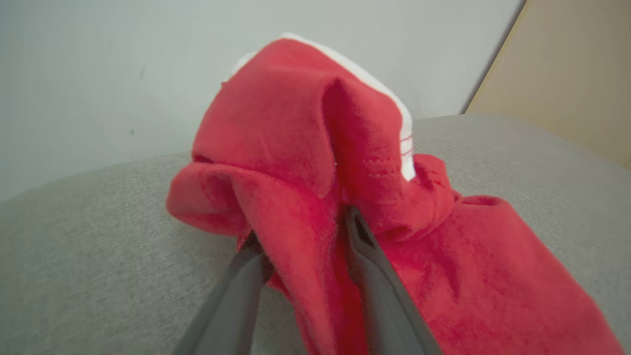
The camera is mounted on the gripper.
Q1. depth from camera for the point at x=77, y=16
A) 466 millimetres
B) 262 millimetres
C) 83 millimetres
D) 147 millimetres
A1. B) 262 millimetres

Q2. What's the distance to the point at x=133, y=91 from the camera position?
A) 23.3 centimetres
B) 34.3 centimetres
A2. B) 34.3 centimetres

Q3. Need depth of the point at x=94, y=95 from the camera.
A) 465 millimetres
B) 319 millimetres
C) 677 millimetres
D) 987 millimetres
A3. B) 319 millimetres

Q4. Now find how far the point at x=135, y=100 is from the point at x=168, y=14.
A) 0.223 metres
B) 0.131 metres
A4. B) 0.131 metres

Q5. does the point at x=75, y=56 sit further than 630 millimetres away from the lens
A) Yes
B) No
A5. B) No

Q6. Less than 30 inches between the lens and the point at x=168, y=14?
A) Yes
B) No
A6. A) Yes

